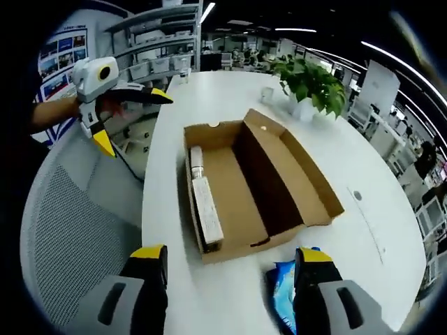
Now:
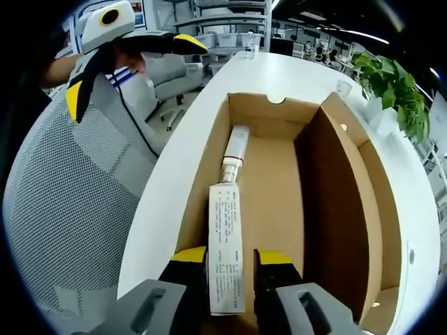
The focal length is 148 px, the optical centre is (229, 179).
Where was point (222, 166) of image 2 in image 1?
[192, 173]
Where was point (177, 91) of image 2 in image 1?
[122, 126]
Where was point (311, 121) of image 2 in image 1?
[239, 131]
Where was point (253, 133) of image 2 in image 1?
[204, 149]
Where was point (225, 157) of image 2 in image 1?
[192, 167]
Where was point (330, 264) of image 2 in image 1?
[274, 205]
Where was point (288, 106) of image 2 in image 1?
[223, 126]
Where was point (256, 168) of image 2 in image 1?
[212, 170]
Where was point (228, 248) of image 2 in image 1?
[213, 204]
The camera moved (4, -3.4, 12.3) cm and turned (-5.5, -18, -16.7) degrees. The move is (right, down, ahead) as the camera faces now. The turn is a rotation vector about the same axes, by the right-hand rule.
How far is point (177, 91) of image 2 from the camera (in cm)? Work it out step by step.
In image 1: (122, 126)
Lens distortion: too large to triangulate
Depth ≈ 121.7 cm
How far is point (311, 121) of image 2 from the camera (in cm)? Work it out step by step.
In image 1: (239, 131)
Lens distortion: too large to triangulate
Depth ≈ 21.2 cm
